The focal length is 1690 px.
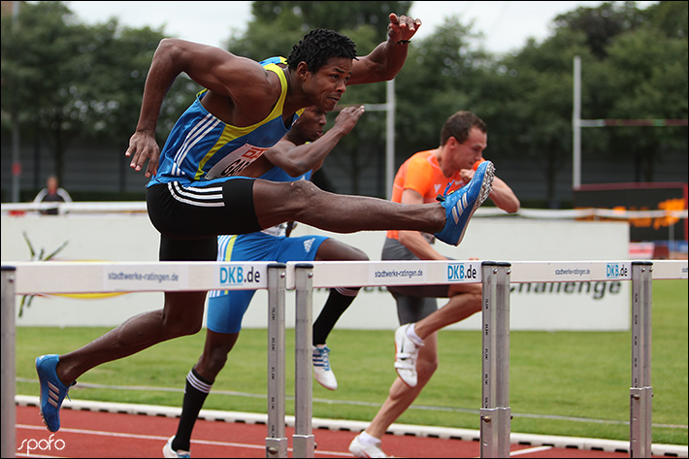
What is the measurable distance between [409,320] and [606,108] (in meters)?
60.3

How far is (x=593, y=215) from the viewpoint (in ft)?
141

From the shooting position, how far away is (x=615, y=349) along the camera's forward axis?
67.1 ft

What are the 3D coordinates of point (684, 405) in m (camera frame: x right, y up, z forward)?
(2.91, -1.50, 14.45)

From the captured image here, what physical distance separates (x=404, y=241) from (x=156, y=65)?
392cm

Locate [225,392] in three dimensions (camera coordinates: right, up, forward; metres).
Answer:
(-1.09, -1.49, 15.42)

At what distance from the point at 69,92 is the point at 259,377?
52.8m

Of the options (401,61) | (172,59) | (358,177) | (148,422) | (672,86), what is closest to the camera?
(172,59)

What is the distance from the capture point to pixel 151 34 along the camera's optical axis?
69812mm

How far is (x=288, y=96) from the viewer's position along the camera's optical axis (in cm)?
736

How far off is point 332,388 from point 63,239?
43.0ft

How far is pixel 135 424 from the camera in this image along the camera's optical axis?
12.9m

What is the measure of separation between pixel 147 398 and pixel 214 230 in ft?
25.4

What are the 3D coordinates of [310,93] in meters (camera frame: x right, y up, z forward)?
(-0.15, 0.59, 7.31)

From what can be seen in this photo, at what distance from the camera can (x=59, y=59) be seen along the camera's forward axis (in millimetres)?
68062

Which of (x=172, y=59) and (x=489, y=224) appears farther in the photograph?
(x=489, y=224)

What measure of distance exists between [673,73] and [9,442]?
40.5 metres

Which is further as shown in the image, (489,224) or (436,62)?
(436,62)

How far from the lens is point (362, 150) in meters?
74.8

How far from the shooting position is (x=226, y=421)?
13328 millimetres

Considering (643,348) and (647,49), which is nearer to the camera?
(643,348)

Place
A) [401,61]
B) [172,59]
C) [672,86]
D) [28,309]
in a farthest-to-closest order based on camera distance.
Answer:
[672,86], [28,309], [401,61], [172,59]

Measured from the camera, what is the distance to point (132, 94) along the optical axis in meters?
69.5
